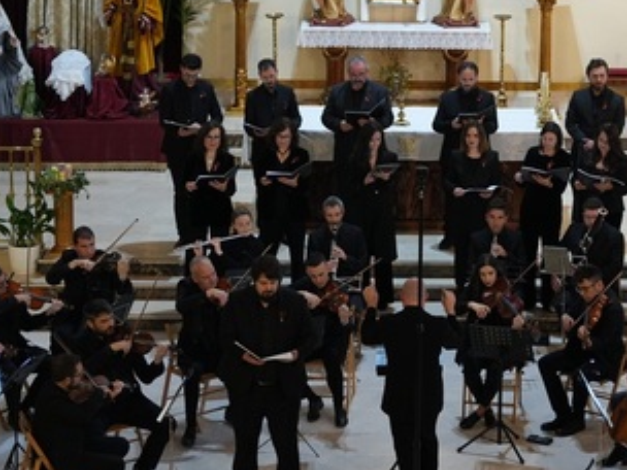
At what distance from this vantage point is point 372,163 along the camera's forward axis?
47.6 ft

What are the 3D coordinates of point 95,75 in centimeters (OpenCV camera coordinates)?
(-208, -153, 1947)

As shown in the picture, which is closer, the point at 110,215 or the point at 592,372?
the point at 592,372

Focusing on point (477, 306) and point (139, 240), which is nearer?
point (477, 306)

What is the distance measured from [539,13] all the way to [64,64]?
4.87 metres

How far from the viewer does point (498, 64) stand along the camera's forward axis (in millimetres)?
20536

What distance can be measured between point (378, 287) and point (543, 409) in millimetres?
2208

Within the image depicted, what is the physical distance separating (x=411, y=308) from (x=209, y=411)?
2357 millimetres

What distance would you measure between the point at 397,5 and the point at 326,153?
4.87 metres

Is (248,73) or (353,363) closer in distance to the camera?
(353,363)

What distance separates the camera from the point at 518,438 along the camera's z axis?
12368 mm

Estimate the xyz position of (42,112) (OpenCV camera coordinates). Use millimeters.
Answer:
(-2561, -1161, 19230)

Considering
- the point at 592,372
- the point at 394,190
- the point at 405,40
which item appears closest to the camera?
the point at 592,372

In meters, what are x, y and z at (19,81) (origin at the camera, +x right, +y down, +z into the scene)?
(-2.78, -1.45, 19.24)

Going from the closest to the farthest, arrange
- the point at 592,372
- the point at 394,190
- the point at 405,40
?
the point at 592,372
the point at 394,190
the point at 405,40

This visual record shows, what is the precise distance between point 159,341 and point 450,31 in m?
6.48

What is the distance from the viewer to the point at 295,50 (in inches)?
807

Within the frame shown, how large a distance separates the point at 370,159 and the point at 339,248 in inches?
52.1

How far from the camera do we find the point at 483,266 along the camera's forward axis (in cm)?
1245

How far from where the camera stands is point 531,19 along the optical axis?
2050cm

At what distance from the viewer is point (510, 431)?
1236cm

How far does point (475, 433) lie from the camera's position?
12461 mm

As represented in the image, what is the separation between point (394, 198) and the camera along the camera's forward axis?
15272mm
